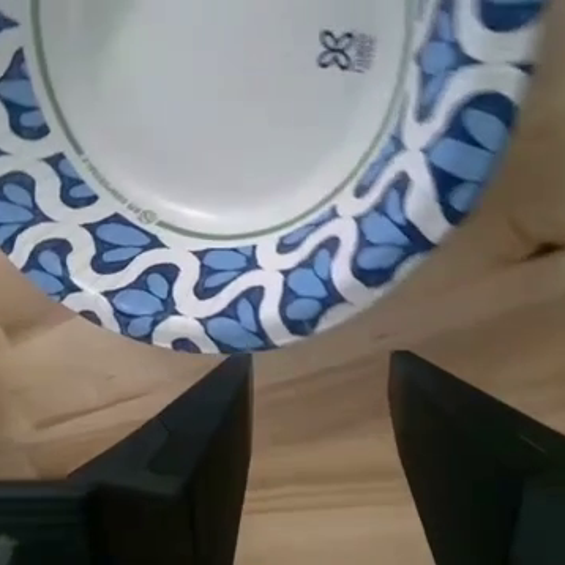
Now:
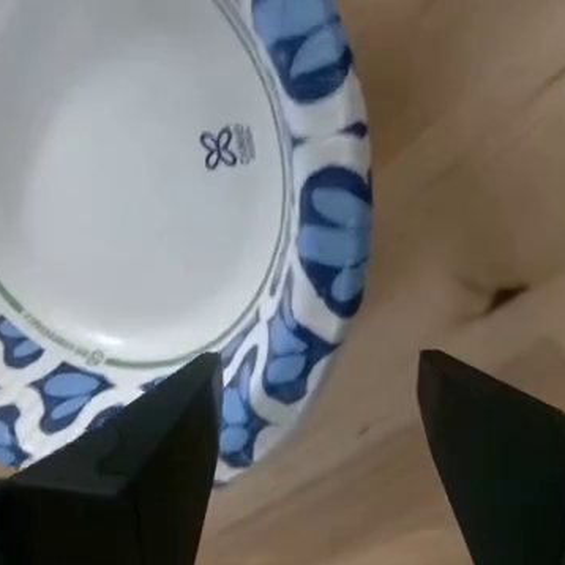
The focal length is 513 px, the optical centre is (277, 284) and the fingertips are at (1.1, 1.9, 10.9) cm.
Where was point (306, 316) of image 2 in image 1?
[420, 216]
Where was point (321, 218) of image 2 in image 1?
[467, 136]
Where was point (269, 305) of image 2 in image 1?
[354, 203]
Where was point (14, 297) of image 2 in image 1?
[76, 139]
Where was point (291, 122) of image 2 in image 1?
[465, 43]
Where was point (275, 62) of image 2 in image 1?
out of view
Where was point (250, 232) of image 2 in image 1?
[340, 138]
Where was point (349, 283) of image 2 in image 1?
[469, 197]
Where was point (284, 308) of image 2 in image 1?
[389, 207]
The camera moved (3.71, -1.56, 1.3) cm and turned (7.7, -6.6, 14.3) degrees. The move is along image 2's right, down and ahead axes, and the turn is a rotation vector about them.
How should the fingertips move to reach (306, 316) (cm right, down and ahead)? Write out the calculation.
Match in image 1: (420, 216)
Lens distortion: small
Corrected for the turn = (420, 216) rotated by (-7.7, 6.6, -14.3) degrees = (470, 242)
Disparity in x = 470 − 306 = 164 px
Pixels from centre = 470 − 277 = 193 px
Depth = (focal length × move right − pixels from centre × move ahead) ÷ disparity = (513 × 3.71 − 193 × 1.3) ÷ 164 = (1903.23 − 250.9) ÷ 164 = 1652.33 ÷ 164 = 10.1 cm
Right of the camera = (x − centre x) × depth ÷ focal length = (306 − 277) × 10.1 ÷ 513 = 0.6 cm
Down from the camera = (y − centre y) × depth ÷ focal length = (316 − 284) × 10.1 ÷ 513 = 0.6 cm
Offset = (right, down, depth) − fingertips = (0.6, 0.6, 10.1) − (1.1, 1.9, 10.9) = (-0.5, -1.3, -0.8) cm
Between the fingers? maybe
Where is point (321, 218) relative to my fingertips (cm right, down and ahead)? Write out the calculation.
Match in image 1: (467, 136)
Lens distortion: small
Corrected for the turn = (467, 136) rotated by (-7.7, 6.6, -14.3) degrees = (493, 153)
Disparity in x = 493 − 321 = 172 px
Pixels from centre = 493 − 277 = 216 px
Depth = (focal length × move right − pixels from centre × move ahead) ÷ disparity = (513 × 3.71 − 216 × 1.3) ÷ 172 = (1903.23 − 280.8) ÷ 172 = 1622.43 ÷ 172 = 9.4 cm
Right of the camera = (x − centre x) × depth ÷ focal length = (321 − 277) × 9.4 ÷ 513 = 0.8 cm
Down from the camera = (y − centre y) × depth ÷ focal length = (218 − 284) × 9.4 ÷ 513 = -1.2 cm
Offset = (right, down, depth) − fingertips = (0.8, -1.2, 9.4) − (1.1, 1.9, 10.9) = (-0.3, -3.1, -1.5) cm
Between the fingers? no
